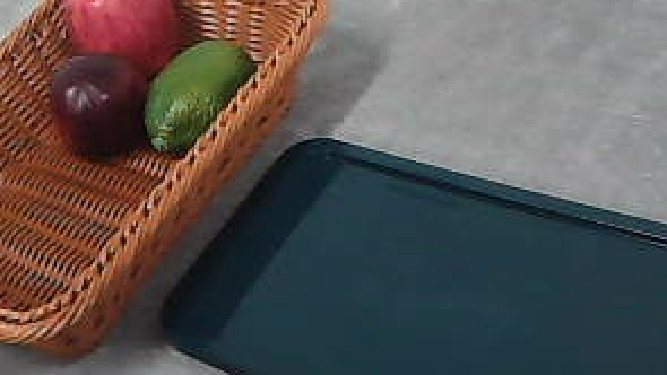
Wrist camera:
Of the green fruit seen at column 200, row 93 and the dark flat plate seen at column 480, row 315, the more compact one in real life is the green fruit.
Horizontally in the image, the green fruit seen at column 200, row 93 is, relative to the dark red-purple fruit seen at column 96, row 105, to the right.
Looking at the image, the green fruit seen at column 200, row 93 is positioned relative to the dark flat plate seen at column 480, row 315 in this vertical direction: up.
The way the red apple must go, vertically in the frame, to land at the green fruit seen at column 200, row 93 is down.
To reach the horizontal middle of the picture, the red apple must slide right.
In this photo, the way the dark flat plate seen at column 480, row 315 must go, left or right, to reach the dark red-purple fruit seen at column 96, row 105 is left.
